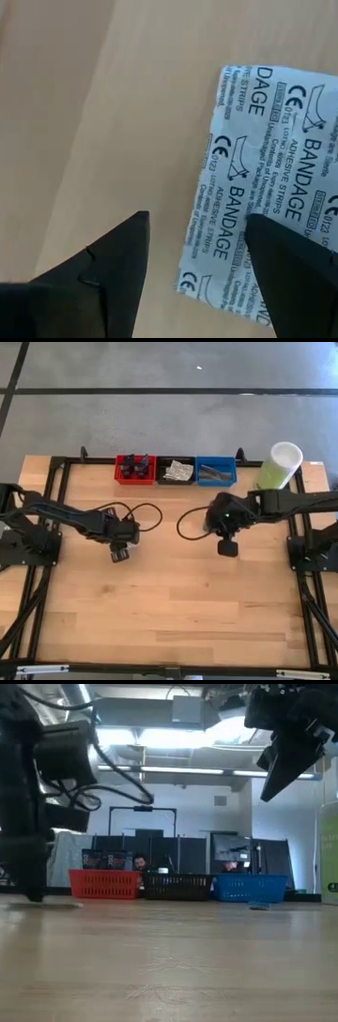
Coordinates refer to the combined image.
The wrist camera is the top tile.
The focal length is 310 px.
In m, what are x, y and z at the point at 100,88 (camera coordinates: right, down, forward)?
(-0.026, -0.030, 0.116)

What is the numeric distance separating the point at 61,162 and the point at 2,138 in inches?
1.19

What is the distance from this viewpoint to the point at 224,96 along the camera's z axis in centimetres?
10.3

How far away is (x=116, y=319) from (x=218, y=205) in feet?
0.176

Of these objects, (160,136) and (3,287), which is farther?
(160,136)

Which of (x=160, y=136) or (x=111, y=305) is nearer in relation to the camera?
(x=111, y=305)

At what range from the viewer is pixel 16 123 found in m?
0.127

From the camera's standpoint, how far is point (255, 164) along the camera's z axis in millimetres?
102

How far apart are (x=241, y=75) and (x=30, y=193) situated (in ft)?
0.318

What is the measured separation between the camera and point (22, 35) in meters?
0.122

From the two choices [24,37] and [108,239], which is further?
[24,37]

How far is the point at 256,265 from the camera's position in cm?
9.7

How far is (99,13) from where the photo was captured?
0.113 meters

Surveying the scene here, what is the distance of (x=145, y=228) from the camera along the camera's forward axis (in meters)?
0.094

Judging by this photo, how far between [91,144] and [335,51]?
0.090 metres

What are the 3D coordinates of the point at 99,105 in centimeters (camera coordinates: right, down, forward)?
(-2.7, -2.4, 11.7)

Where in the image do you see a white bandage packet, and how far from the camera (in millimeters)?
[295,192], 100 millimeters

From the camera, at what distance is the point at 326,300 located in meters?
0.062
